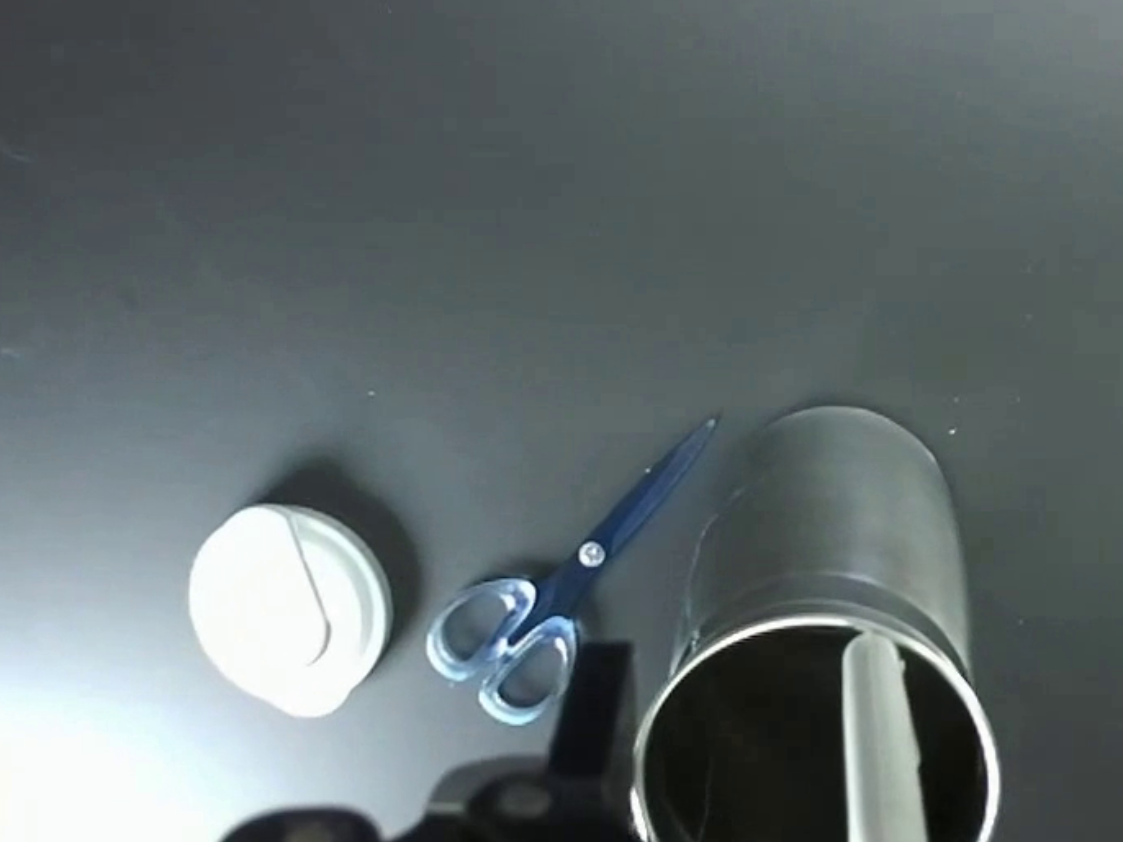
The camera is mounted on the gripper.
### 5 cm of clearance, enough for the round white lid?
A. Yes
B. No
B.

